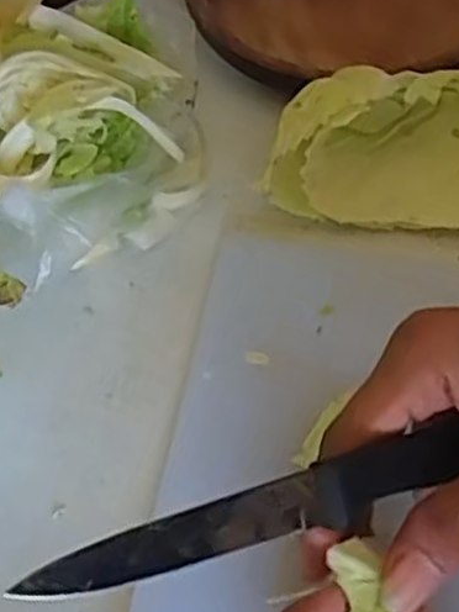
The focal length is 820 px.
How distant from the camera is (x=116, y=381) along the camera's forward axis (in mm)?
380

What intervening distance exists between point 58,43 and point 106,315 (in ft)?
0.438

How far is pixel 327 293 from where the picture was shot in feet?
1.252

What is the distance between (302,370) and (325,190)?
0.092 m

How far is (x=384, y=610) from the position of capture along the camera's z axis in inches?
10.04

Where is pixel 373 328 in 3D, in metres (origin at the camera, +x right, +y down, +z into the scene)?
(0.064, 0.010, 0.371)

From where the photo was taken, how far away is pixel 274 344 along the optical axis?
369mm

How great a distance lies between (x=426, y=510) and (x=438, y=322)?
6.0 centimetres

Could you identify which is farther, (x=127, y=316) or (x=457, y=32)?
(x=457, y=32)

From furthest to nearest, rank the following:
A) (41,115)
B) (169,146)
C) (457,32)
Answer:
1. (457,32)
2. (169,146)
3. (41,115)

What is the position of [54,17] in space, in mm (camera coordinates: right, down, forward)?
(-87, -143, 390)

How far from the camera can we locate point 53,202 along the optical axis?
352 mm

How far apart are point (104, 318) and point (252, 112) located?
144 millimetres

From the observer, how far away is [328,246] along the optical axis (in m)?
0.400

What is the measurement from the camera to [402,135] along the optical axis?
41.7 cm

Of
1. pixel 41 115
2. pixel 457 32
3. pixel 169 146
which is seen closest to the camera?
pixel 41 115

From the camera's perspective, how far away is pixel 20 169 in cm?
37.3

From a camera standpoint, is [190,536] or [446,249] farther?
[446,249]

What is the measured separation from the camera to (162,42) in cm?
42.5

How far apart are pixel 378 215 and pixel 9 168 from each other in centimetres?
17.7

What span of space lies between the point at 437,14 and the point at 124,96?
20.2 centimetres

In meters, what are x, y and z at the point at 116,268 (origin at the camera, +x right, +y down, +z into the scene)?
(-0.056, -0.019, 0.404)
